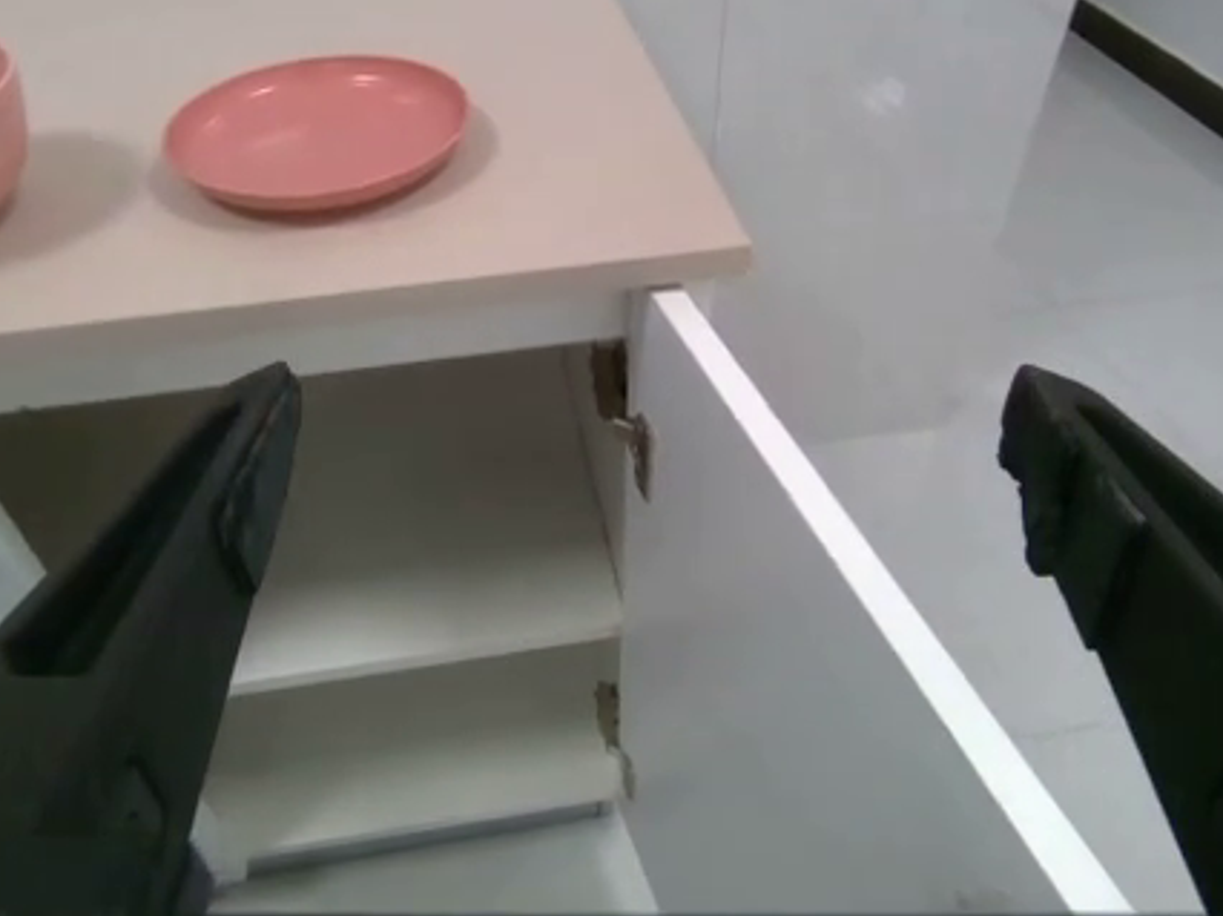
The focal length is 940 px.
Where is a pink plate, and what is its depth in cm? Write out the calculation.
Pixel: (314, 133)
Edges: (165, 134), (460, 134)
Span in the image = 460 - 165 = 295 px
Actual span: about 16.3 cm
Distance from the camera = focal length * actual span / span in the image = 940 * 16.3 / 295 = 51.9 cm
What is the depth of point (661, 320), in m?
0.460
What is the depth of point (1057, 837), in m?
0.275
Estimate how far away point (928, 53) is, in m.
1.068
